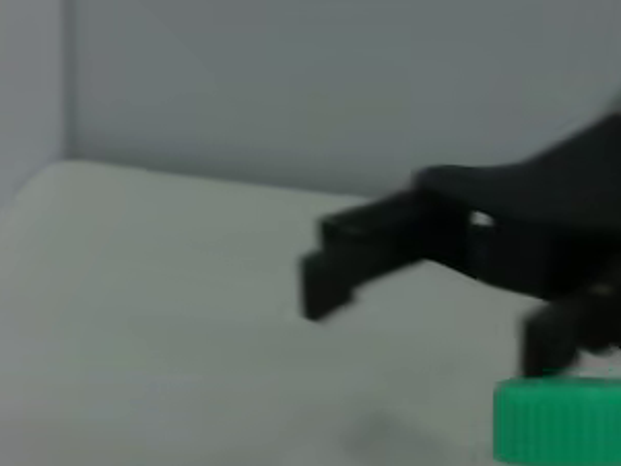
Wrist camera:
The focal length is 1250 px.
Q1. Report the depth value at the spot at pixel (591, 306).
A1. 35.0 cm

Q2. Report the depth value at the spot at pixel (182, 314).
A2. 70.5 cm

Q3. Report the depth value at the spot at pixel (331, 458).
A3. 58.9 cm

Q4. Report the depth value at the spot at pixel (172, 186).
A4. 87.1 cm

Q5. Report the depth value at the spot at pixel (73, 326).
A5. 68.0 cm

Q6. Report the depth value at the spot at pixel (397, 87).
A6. 85.9 cm

